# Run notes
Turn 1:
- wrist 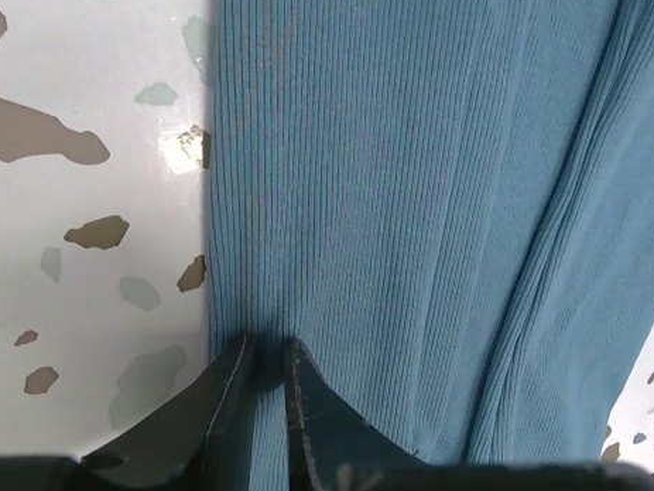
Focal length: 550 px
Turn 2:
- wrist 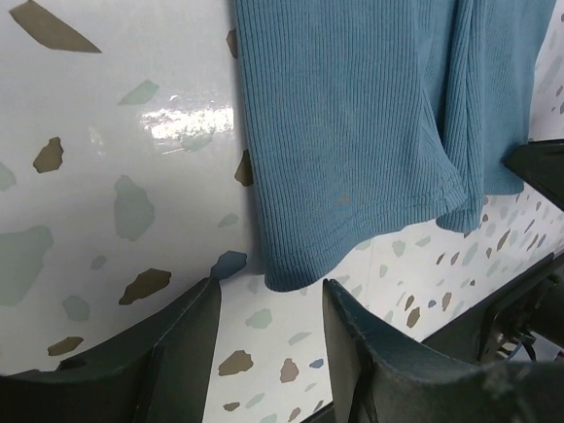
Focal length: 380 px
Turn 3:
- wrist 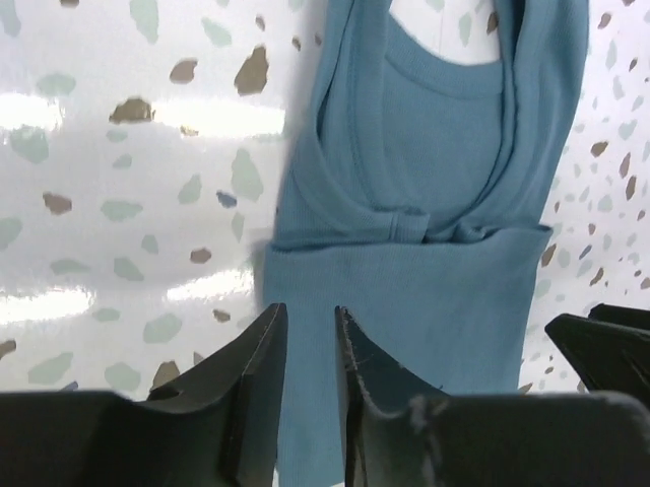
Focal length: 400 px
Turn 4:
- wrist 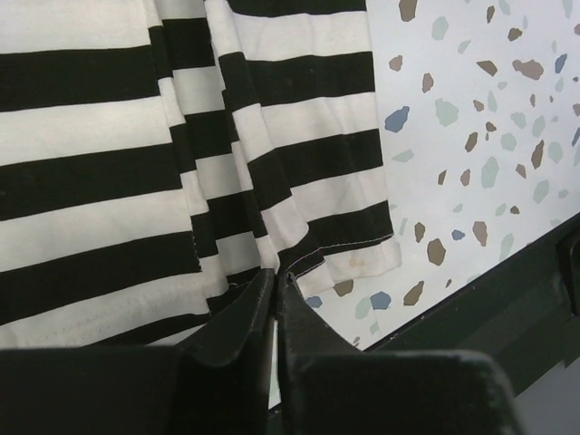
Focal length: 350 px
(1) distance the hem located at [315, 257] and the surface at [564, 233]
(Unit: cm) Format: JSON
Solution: {"answer_cm": 23.6}
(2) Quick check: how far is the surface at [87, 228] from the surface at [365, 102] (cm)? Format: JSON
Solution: {"answer_cm": 14.0}
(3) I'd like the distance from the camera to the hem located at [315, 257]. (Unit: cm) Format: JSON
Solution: {"answer_cm": 16.3}
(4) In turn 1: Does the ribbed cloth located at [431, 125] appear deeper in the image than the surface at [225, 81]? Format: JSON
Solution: {"answer": true}
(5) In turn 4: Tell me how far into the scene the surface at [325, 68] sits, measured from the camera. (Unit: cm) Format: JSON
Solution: {"answer_cm": 16.9}
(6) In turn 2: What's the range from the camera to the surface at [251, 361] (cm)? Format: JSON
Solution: {"answer_cm": 18.4}
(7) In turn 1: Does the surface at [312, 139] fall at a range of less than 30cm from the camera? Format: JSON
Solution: {"answer": true}
